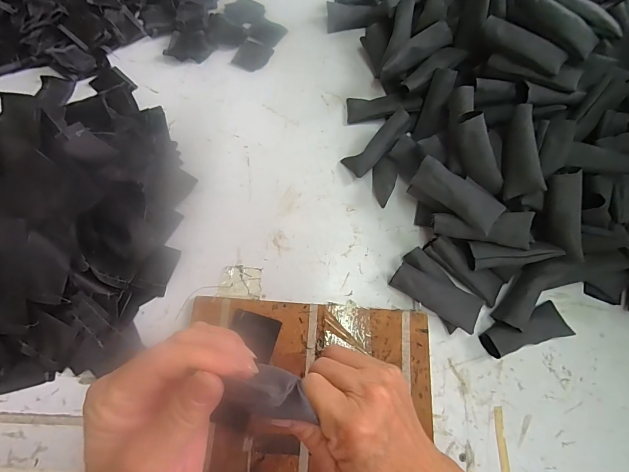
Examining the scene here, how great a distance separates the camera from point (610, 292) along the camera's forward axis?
42.2cm

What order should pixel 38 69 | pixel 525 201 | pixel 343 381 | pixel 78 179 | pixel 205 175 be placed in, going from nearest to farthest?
pixel 343 381 < pixel 78 179 < pixel 525 201 < pixel 205 175 < pixel 38 69

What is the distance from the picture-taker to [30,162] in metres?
0.343

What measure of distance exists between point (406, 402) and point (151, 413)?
150 mm

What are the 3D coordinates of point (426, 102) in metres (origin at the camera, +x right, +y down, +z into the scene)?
(0.154, -0.184, 0.473)

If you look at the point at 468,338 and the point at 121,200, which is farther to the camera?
the point at 468,338

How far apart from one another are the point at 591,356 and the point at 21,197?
652mm

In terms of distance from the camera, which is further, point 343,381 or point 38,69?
point 38,69

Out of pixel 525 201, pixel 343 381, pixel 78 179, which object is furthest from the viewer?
pixel 525 201

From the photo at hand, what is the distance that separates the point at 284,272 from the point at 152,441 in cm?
27.7

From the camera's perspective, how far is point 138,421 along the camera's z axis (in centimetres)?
16.0

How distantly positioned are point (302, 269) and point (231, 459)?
211 millimetres

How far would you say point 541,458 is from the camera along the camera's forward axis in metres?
0.367

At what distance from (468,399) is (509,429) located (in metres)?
0.051

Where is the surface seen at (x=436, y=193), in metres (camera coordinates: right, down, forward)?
(0.144, -0.050, 0.406)

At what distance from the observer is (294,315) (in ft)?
1.301

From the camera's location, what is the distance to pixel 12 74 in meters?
0.503

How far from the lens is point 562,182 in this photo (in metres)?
0.378

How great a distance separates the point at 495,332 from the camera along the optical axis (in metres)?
0.400

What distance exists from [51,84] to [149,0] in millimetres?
206

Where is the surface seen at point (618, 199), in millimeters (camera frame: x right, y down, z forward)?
(354, -43, 399)

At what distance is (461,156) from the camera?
0.402 metres

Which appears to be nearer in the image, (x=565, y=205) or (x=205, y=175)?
(x=565, y=205)
